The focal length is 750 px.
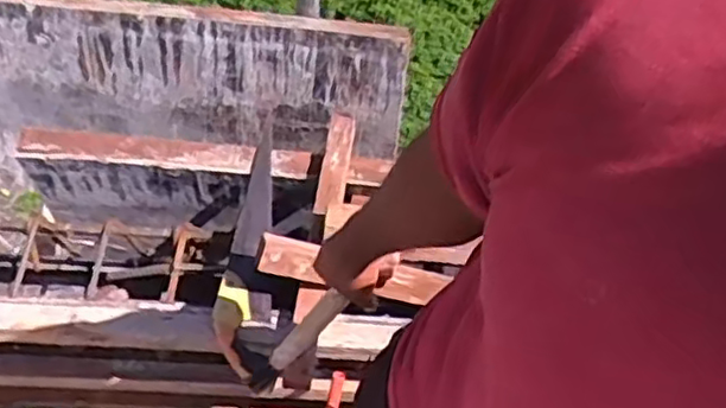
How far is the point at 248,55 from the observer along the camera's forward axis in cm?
152.4

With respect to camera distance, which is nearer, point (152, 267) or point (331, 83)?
point (152, 267)

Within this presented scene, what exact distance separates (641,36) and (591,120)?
0.092ft

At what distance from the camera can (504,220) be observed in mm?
272

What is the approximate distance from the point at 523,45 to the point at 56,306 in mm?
1081

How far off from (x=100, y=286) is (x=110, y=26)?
52.0 centimetres

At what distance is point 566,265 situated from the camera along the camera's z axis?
246mm

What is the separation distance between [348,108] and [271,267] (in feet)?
2.006

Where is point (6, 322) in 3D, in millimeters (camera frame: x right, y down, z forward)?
(-539, 178, 1141)

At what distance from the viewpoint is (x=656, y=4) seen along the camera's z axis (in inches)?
8.31

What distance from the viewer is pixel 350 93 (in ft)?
5.220

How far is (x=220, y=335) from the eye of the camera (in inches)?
45.18

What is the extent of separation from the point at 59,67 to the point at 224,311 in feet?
2.402

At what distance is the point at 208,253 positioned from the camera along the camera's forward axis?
1.508 metres

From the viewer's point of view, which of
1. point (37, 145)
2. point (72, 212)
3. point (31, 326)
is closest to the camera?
point (31, 326)

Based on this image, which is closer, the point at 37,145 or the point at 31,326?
the point at 31,326

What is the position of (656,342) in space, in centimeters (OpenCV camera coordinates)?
(9.0, 4.2, 22.9)

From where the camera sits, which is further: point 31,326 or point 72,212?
point 72,212

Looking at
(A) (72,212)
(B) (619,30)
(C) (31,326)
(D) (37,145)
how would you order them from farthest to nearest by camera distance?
(A) (72,212) → (D) (37,145) → (C) (31,326) → (B) (619,30)

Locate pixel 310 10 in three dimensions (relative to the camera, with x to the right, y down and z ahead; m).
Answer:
(-0.111, -0.406, 1.564)

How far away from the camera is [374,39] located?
151.6cm

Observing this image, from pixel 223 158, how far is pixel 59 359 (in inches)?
19.15

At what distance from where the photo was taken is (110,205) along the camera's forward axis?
1.424m
